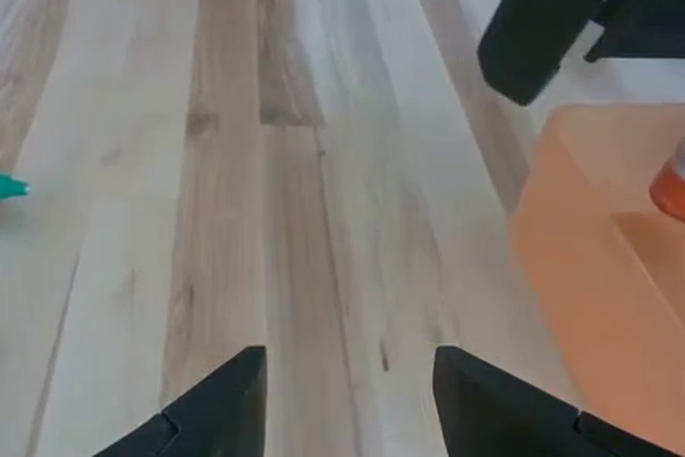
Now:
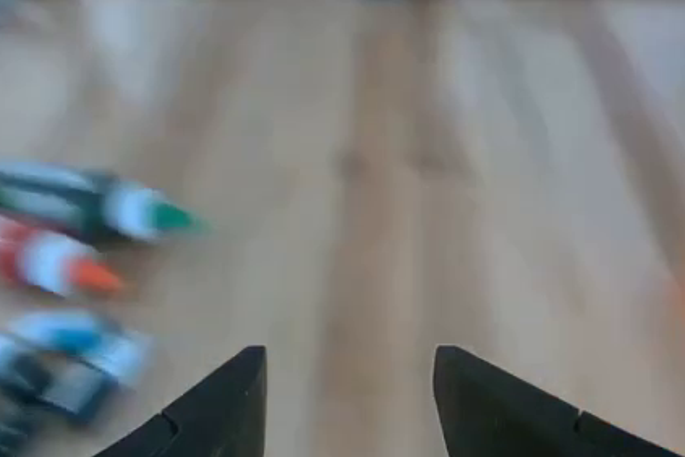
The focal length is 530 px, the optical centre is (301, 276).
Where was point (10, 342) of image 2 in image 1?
out of view
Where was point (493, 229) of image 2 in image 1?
[342, 179]
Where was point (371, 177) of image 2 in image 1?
[220, 133]
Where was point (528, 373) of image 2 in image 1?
[378, 316]
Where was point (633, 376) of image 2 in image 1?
[472, 308]
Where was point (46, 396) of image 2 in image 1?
out of view
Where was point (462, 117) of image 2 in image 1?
[311, 69]
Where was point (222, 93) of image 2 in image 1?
[53, 47]
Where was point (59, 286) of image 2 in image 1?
out of view
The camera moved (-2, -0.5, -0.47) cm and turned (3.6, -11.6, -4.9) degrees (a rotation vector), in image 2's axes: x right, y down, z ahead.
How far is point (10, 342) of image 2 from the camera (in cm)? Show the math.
Same point in image 1: out of view, so can't triangulate
Depth by eye ≈ 23.2 cm
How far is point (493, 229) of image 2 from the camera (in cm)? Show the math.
Same point in image 1: (342, 179)
Lens distortion: small
Without the rotation = (342, 179) rotated by (-3.6, 11.6, 4.9) degrees = (459, 219)
Parallax in x = 459 − 493 = -34 px
Pixels from centre = 459 − 301 = 158 px
Depth = (focal length × move right − pixels from centre × move ahead) / parallax = (530 × (-2) − 158 × (-0.47)) / (-34) = (-1060 − (-74.26)) / (-34) = -985.74 / (-34) = 29.0 cm
